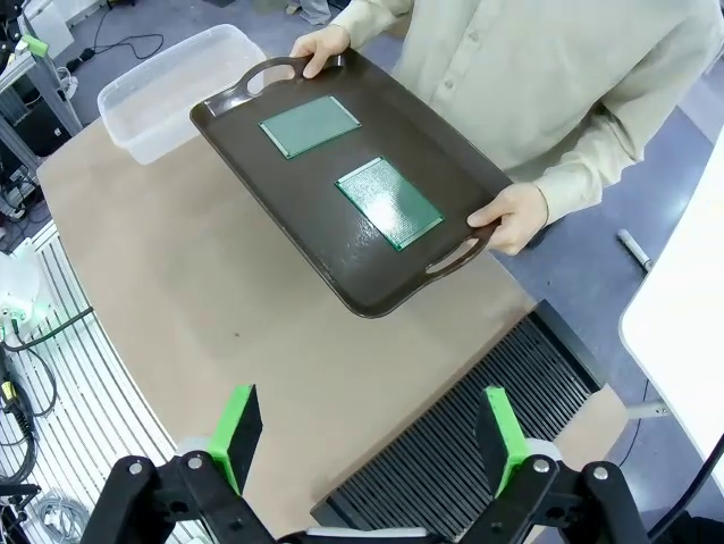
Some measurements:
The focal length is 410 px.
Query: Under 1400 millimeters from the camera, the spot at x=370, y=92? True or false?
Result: true
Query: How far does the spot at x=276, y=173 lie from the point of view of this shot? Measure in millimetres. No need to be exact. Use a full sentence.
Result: The camera is separated from the spot at x=276, y=173 by 488 millimeters.
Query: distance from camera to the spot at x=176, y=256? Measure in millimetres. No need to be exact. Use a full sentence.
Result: From the viewpoint of this photo, the spot at x=176, y=256 is 644 millimeters away.
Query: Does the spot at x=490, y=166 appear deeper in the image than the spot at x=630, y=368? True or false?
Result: false
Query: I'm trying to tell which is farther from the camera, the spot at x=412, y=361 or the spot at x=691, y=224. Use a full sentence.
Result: For the spot at x=412, y=361 versus the spot at x=691, y=224, the deeper object is the spot at x=691, y=224.
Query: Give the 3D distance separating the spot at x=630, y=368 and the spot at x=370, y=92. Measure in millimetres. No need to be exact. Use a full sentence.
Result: As the crow flies, the spot at x=630, y=368 to the spot at x=370, y=92 is 1617 millimeters.
